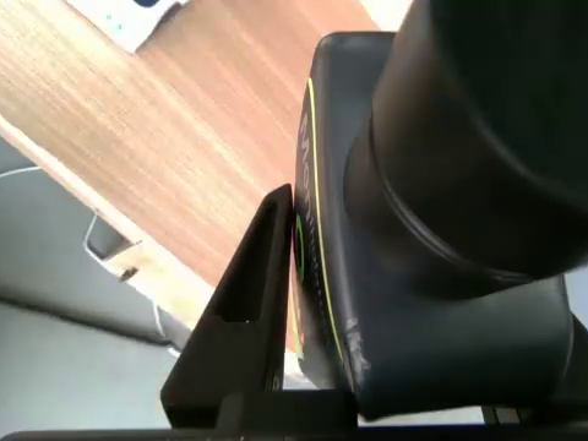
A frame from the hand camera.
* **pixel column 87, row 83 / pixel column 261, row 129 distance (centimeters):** 18.0
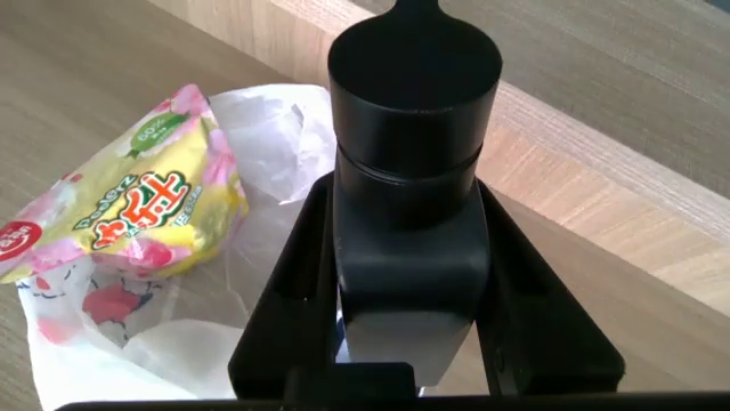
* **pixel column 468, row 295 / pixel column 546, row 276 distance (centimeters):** 1.8
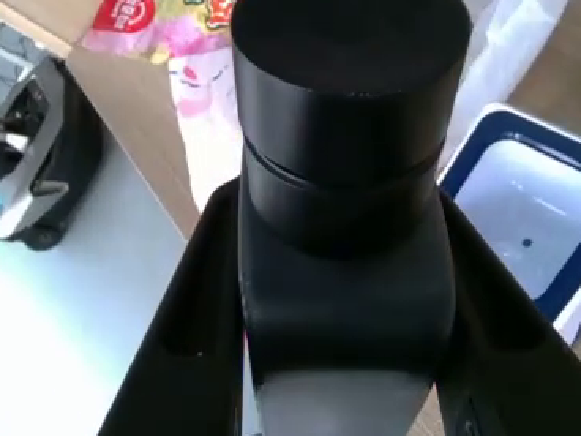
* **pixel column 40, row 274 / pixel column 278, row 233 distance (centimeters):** 213.9
